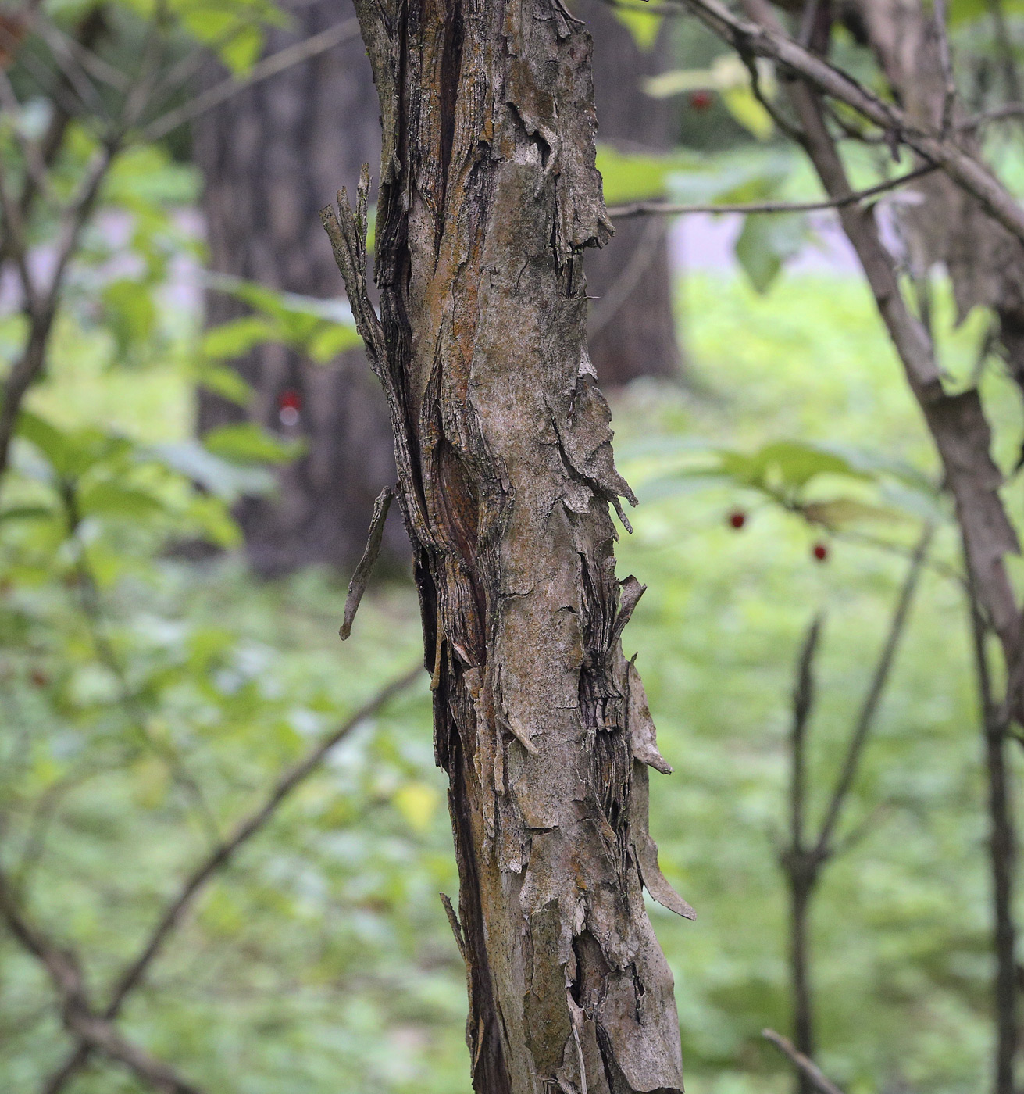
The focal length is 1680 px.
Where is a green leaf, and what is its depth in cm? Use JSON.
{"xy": [786, 465], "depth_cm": 72.1}
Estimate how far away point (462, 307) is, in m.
0.48
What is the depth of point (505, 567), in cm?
48.5
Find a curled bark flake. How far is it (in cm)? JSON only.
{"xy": [366, 560], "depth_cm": 49.9}
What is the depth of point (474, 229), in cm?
48.2
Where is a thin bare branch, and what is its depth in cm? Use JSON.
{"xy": [872, 695], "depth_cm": 80.1}
